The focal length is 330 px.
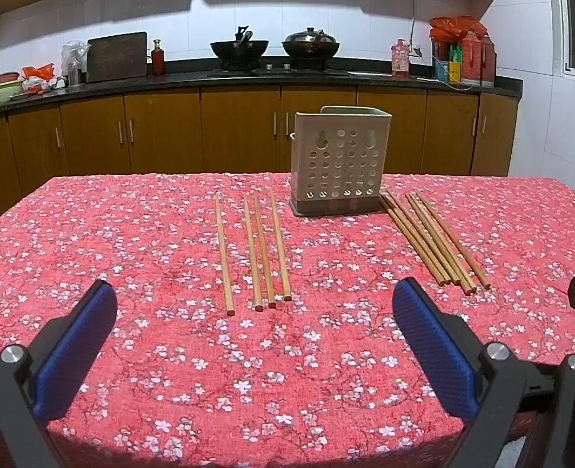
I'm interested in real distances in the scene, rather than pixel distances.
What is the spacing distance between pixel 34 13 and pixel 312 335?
2632 mm

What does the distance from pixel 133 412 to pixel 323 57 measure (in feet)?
5.97

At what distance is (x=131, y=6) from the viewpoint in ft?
5.14

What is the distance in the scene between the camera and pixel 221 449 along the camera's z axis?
177 millimetres

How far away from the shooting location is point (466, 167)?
5.945 feet

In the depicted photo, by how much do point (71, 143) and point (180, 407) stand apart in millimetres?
1699

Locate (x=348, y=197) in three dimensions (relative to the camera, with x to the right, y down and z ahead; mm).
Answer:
(89, -52, 471)

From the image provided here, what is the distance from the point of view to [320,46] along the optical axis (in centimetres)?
155.4

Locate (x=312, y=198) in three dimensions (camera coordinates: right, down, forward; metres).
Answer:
(0.035, -0.049, 0.462)

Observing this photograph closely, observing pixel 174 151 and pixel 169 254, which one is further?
pixel 174 151

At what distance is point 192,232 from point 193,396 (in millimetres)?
245

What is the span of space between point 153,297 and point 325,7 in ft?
6.98

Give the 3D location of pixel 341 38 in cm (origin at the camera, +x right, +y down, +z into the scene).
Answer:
(38.1, -125.0, 186.9)

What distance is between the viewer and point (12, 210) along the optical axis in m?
0.43

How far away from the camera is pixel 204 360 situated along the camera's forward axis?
0.796ft

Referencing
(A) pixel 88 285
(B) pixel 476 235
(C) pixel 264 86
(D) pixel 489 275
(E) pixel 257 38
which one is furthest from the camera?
(E) pixel 257 38

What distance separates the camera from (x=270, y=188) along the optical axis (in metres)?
0.55

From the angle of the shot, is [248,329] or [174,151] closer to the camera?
[248,329]

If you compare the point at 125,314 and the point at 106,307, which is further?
the point at 125,314

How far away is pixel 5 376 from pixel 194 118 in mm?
1575

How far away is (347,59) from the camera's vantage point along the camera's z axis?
1.94m

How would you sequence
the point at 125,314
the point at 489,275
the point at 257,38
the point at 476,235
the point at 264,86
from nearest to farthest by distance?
the point at 125,314 < the point at 489,275 < the point at 476,235 < the point at 264,86 < the point at 257,38

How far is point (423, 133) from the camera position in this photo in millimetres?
1665
